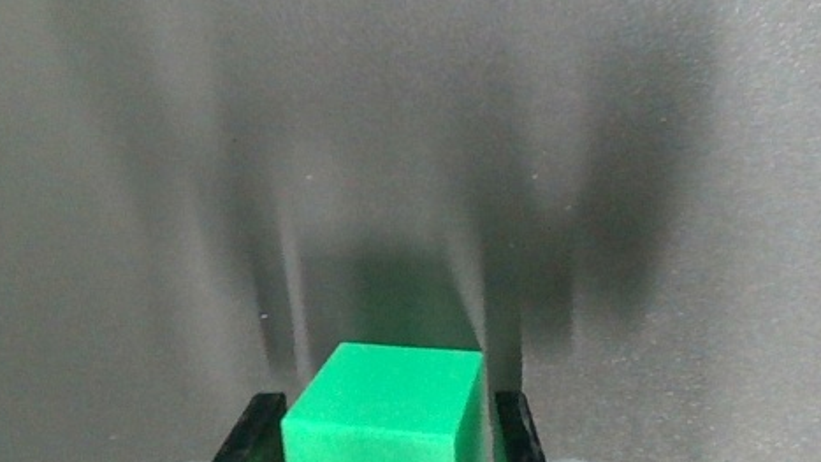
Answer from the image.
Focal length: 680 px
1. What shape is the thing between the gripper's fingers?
It is a block shaped like a cube, with flat faces and straight edges.
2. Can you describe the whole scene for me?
A bright green block sits at the bottom of the view, between two dark gripper fingers. Behind it is a plain grey surface with a slightly speckled texture, marked by several soft, blurry shadows and a few tiny pale specks.
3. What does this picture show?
It shows a green block between the dark fingers of a gripper, over a grey surface with blurry shadows.
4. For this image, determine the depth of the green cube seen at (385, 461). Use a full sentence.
From where the picture was taken, the green cube seen at (385, 461) is about 12.9 cm away.
